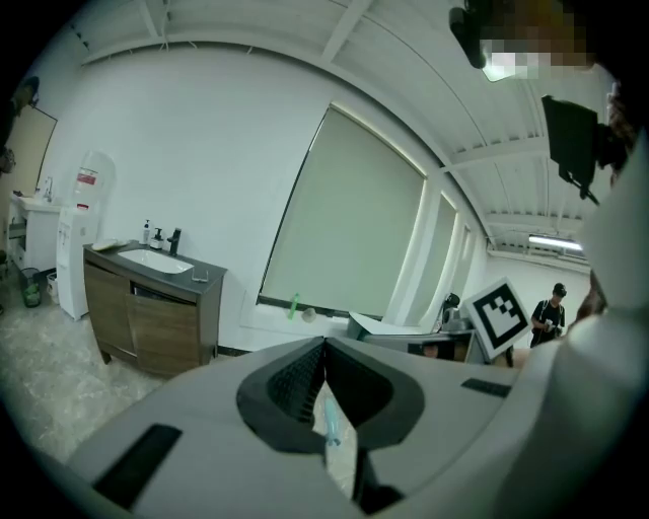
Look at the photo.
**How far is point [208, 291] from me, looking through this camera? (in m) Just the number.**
0.667

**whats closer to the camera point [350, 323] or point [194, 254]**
point [194, 254]

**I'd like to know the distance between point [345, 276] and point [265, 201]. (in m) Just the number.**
1.046

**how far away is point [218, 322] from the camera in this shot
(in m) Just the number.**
1.032

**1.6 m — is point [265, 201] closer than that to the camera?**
yes

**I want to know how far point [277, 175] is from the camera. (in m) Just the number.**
1.043

